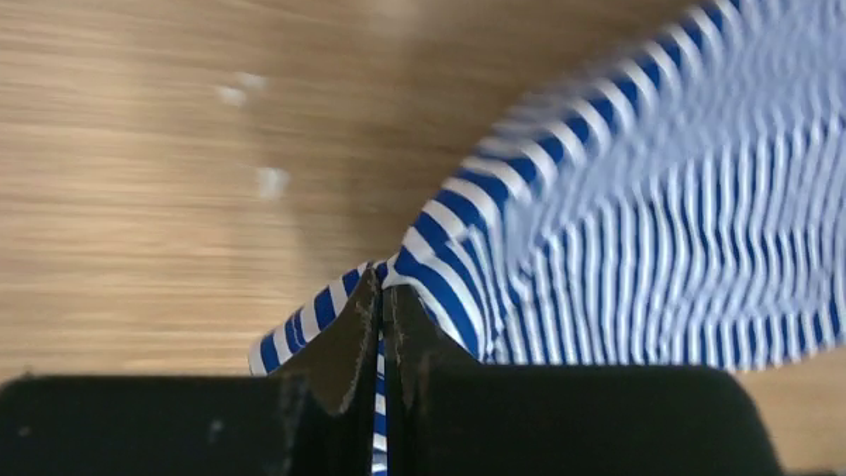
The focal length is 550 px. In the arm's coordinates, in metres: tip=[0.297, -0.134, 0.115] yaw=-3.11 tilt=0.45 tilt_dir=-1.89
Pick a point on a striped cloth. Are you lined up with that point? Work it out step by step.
Striped cloth: pixel (646, 216)
Spot straight below the gripper: (347, 153)
Gap right in the image: about 0.150 m
Gap up in the image: about -0.039 m
Image right, in the arm's axes = (cos(yaw), sin(yaw)) = (cos(-3.11), sin(-3.11)) = (-1.000, -0.032)
Image up, in the arm's axes = (-sin(yaw), cos(yaw)) = (0.032, -1.000)
Move = gap right * image right + gap up * image up = 0.150 * (-1.000, -0.032) + (-0.039) * (0.032, -1.000) = (-0.151, 0.034) m
New position = tip + move = (0.297, -0.134) + (-0.151, 0.034) = (0.146, -0.100) m
Distance to move = sqrt((-0.151)^2 + 0.034^2) = 0.155 m
Lined up (within 0.02 m)? 0.155 >= 0.02, so no
